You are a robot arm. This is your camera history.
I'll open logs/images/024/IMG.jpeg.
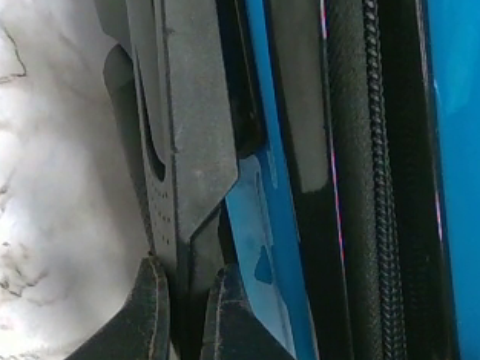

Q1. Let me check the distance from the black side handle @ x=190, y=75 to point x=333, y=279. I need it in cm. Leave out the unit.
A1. 4.6

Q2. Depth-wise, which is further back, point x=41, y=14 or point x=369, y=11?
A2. point x=41, y=14

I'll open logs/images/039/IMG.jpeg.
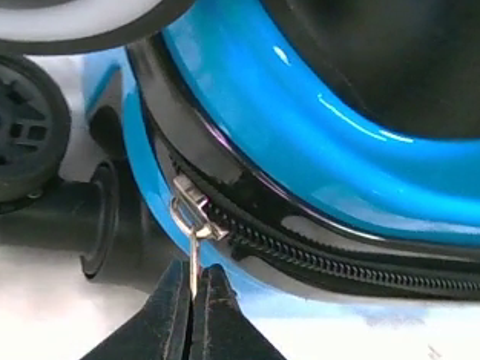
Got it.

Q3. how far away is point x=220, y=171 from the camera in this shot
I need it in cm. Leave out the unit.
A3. 12.9

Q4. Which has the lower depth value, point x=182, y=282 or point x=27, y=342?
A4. point x=182, y=282

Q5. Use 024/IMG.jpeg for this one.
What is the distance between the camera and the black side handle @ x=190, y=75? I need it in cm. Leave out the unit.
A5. 11.1

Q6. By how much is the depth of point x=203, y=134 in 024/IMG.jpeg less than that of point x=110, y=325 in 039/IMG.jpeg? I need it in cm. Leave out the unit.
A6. 11.5

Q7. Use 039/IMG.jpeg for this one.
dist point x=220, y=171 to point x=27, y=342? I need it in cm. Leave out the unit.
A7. 12.7

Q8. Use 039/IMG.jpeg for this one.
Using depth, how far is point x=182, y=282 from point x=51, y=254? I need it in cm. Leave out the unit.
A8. 11.8

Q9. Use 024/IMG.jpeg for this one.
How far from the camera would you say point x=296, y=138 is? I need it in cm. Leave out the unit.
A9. 10.8

